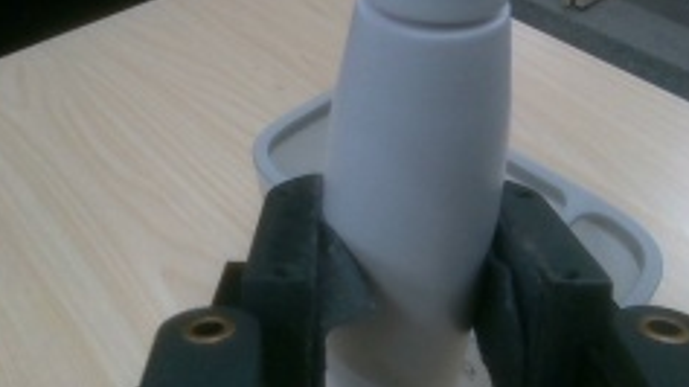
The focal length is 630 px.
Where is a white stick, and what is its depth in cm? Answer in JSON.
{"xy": [422, 88], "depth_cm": 7.6}
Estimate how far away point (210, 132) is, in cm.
43.3
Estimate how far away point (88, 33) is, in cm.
53.1
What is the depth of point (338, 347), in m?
0.103
